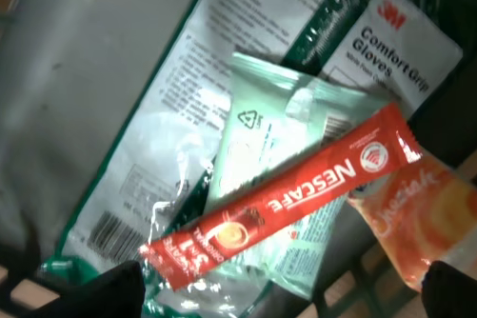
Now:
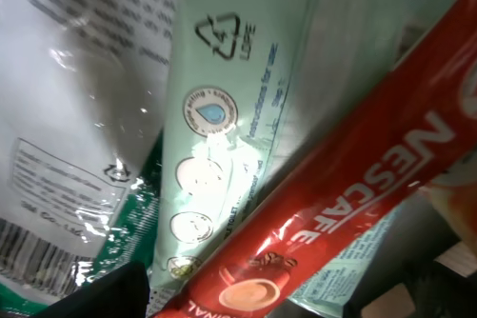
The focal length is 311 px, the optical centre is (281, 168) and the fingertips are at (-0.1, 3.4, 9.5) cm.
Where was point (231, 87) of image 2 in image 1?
[250, 141]
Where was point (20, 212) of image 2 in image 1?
[121, 208]
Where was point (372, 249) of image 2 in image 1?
[324, 237]
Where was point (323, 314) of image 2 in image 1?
[297, 293]
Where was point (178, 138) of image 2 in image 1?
[222, 164]
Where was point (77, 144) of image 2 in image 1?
[165, 168]
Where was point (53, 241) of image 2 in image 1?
[135, 227]
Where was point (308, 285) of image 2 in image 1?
[286, 259]
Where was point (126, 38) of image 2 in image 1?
[202, 117]
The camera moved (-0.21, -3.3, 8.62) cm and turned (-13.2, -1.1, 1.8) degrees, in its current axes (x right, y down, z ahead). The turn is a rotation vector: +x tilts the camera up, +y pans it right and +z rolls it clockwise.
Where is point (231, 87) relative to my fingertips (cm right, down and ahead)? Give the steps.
Match in image 1: (250, 141)
Lens distortion: small
Without the rotation = (250, 141) rotated by (13.2, 1.1, -1.8) degrees = (253, 67)
Disparity in x = 253 − 231 = 22 px
Pixels from centre = 253 − 281 = -28 px
Depth = (focal length × move right − pixels from centre × move ahead) / disparity = (311 × (-0.21) − (-28) × 8.62) / 22 = (-65.31 − (-241.36)) / 22 = 176.05 / 22 = 8.0 cm
Right of the camera = (x − centre x) × depth / focal length = (231 − 281) × 8.0 / 311 = -1.3 cm
Down from the camera = (y − centre y) × depth / focal length = (87 − 168) × 8.0 / 311 = -2.1 cm
Offset = (right, down, depth) − fingertips = (-1.3, -2.1, 8.0) − (-0.1, 3.4, 9.5) = (-1.2, -5.5, -1.5) cm
Would closing now pinch that exact spot? no
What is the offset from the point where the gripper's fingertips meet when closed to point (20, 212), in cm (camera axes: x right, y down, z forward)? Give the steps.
Match in image 1: (121, 208)
Lens distortion: small
Without the rotation = (121, 208) rotated by (13.2, 1.1, -1.8) degrees = (129, 141)
Disparity in x = 129 − 20 = 109 px
Pixels from centre = 129 − 281 = -152 px
Depth = (focal length × move right − pixels from centre × move ahead) / disparity = (311 × (-0.21) − (-152) × 8.62) / 109 = (-65.31 − (-1310.24)) / 109 = 1244.93 / 109 = 11.4 cm
Right of the camera ≈ -9.7 cm
Down from the camera ≈ 1.7 cm
Offset = (right, down, depth) − fingertips = (-9.7, 1.7, 11.4) − (-0.1, 3.4, 9.5) = (-9.6, -1.7, 1.9) cm
Would closing now pinch that exact spot? no
